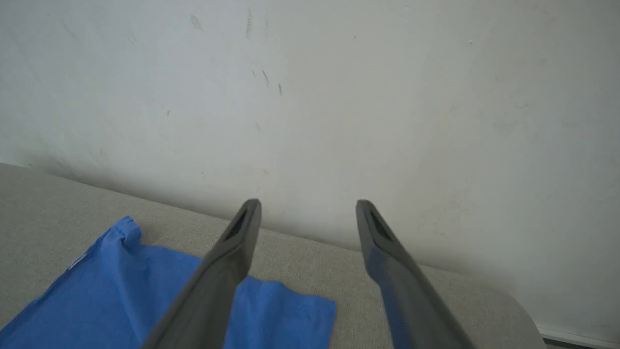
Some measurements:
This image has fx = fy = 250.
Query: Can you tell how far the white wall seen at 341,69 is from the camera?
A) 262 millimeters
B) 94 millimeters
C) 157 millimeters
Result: A) 262 millimeters
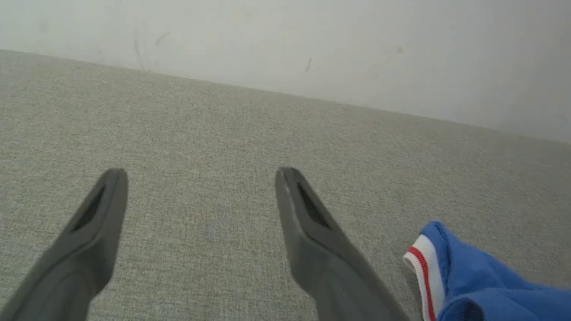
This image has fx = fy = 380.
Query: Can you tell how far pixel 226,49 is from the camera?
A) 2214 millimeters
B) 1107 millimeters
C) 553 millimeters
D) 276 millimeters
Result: C) 553 millimeters
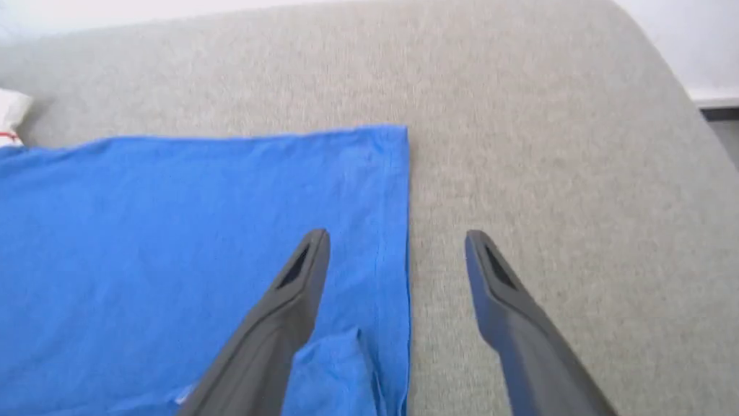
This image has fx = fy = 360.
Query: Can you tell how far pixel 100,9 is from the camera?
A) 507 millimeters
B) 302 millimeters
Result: A) 507 millimeters
